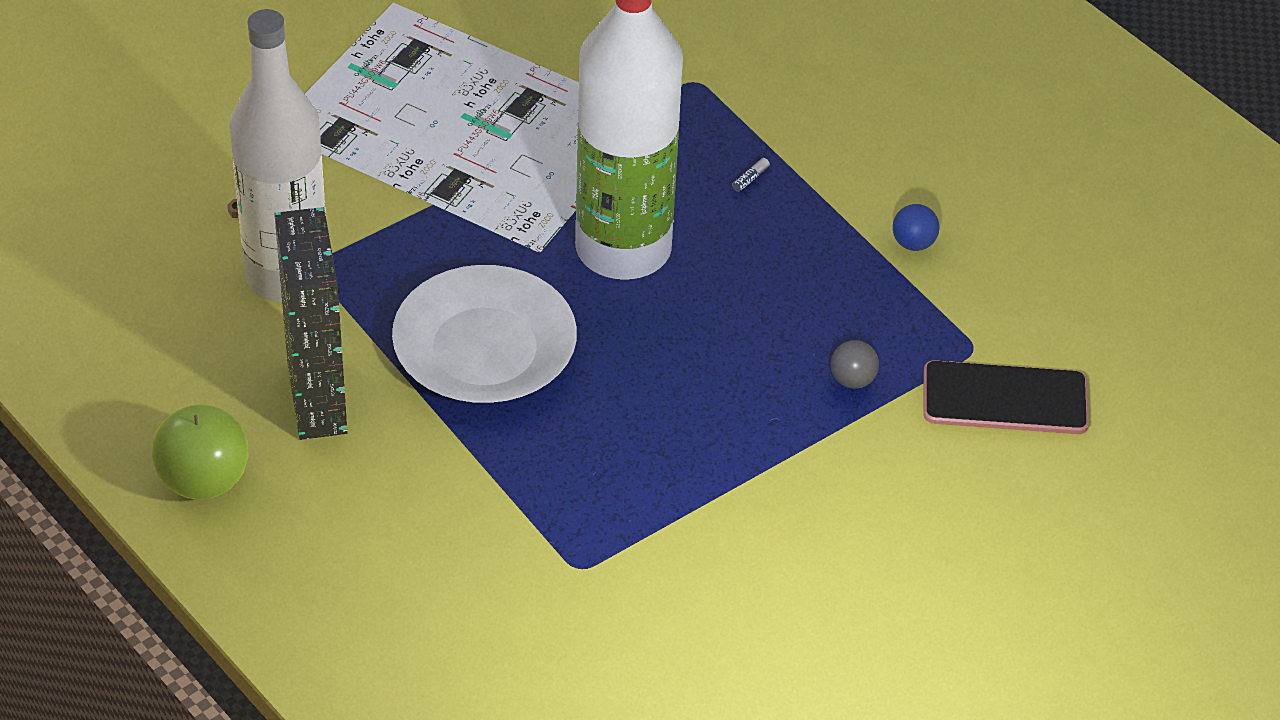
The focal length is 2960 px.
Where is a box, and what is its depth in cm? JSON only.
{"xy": [311, 322], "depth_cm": 241.7}
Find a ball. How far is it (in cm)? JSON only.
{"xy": [854, 364], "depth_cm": 255.2}
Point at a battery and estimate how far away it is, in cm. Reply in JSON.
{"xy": [751, 174], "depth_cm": 273.8}
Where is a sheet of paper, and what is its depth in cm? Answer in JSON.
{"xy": [455, 125], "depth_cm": 278.2}
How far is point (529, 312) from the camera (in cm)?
261.9
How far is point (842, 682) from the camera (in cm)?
237.9
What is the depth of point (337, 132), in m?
2.770
